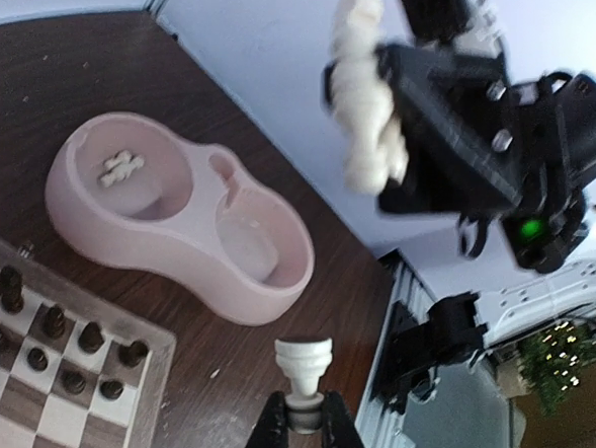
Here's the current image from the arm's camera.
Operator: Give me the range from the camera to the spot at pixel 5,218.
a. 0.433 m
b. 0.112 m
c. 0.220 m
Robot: c
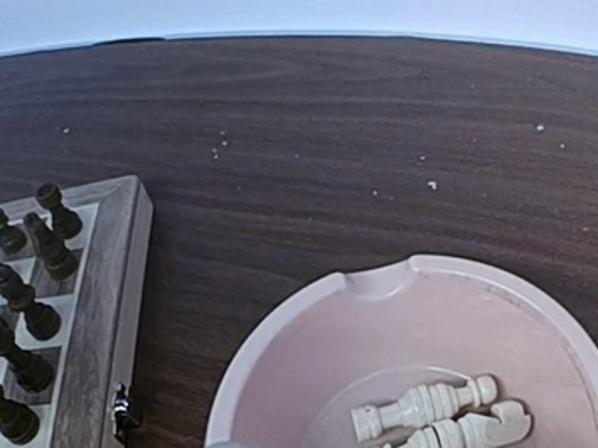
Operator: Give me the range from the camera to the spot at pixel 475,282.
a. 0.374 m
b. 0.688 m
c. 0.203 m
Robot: c
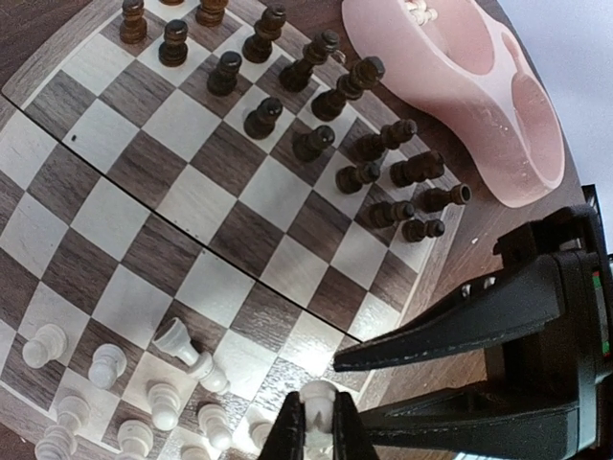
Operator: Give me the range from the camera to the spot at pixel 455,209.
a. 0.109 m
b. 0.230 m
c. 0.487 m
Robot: b
